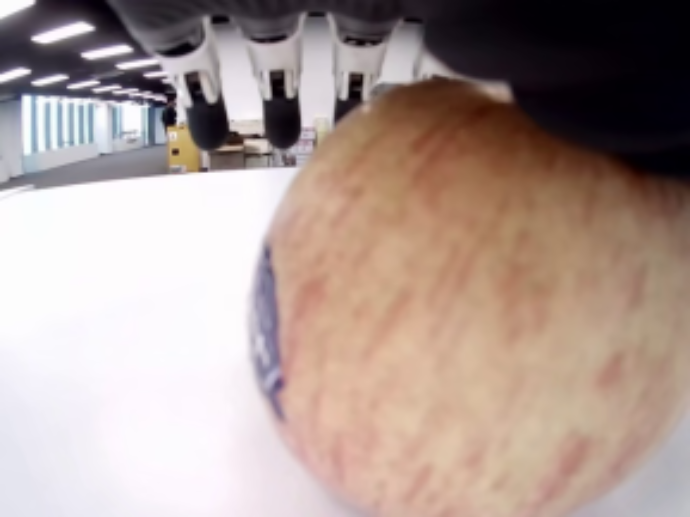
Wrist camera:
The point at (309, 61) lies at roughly 16.8 feet from the camera.
